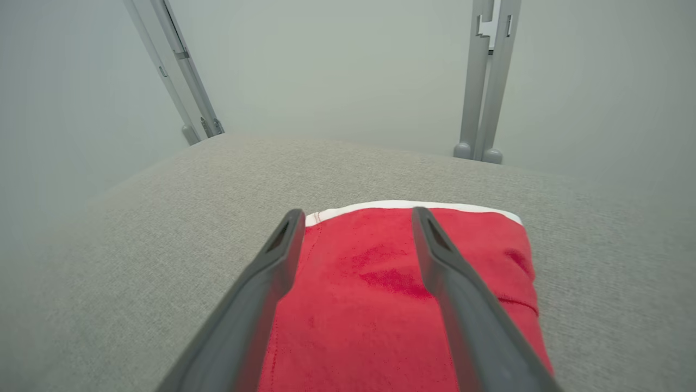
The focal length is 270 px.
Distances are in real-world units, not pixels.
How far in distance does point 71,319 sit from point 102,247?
9.8 cm

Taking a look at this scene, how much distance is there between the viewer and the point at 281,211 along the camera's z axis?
11.96 inches

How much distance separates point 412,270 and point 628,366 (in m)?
0.13

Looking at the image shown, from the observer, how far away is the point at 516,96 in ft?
1.74

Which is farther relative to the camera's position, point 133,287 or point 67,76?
point 67,76

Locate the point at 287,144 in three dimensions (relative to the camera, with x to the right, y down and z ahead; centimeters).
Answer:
(-10.8, -8.8, 47.7)

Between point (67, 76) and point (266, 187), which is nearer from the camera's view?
point (266, 187)

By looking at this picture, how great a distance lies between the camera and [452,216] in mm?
197

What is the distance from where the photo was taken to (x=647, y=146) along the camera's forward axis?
18.02 inches

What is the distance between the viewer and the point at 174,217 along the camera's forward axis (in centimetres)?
33.1

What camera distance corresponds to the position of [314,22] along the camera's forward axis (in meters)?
0.68

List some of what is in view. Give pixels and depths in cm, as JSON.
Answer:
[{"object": "garment", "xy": [370, 283], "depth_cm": 17.2}]

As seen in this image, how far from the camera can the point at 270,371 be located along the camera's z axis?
153mm

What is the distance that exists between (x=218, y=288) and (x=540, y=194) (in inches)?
12.81

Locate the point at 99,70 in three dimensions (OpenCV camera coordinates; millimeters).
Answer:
(-783, -390, 807)

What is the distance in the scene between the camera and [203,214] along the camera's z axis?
0.33 m

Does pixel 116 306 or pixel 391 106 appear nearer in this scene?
pixel 116 306

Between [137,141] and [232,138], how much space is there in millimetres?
646
